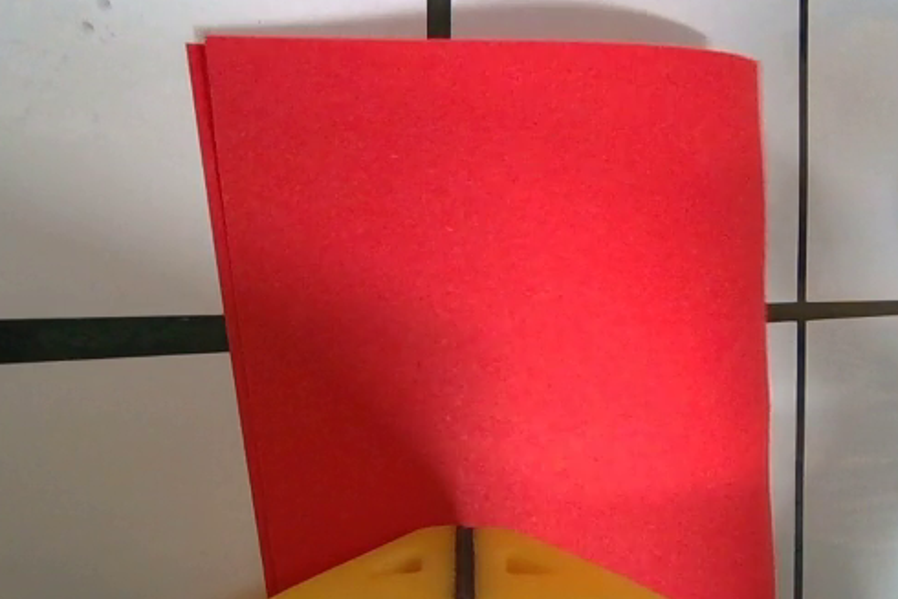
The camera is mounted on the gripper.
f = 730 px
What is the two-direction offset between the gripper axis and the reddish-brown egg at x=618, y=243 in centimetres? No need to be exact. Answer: no reddish-brown egg visible
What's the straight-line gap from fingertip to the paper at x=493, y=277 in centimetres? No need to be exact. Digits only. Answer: 4
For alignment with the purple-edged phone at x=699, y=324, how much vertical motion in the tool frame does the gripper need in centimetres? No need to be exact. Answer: no purple-edged phone in view
